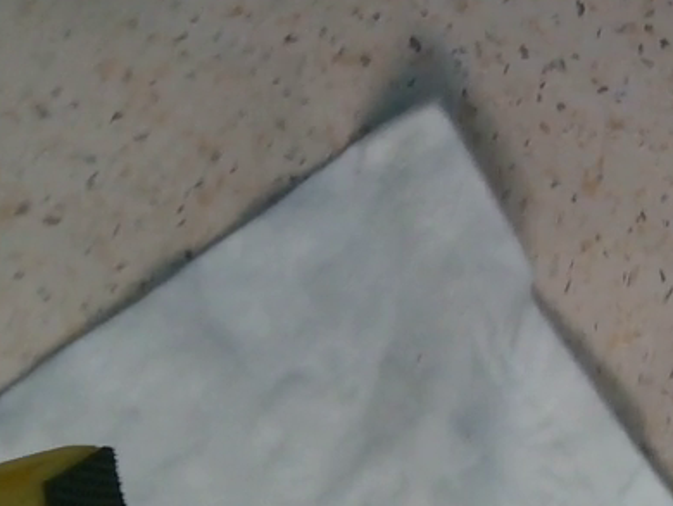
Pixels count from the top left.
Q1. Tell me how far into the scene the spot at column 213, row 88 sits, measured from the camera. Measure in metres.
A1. The depth is 0.157 metres.

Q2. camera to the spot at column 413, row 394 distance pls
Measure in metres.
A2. Around 0.181 metres.

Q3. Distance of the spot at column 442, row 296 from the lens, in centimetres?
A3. The depth is 17.6 centimetres.

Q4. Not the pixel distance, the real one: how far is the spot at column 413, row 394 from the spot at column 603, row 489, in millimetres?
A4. 69 millimetres or so.

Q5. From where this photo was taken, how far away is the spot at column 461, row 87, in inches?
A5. Estimated at 6.5 inches.

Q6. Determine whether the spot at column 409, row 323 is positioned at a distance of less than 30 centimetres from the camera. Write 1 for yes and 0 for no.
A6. 1

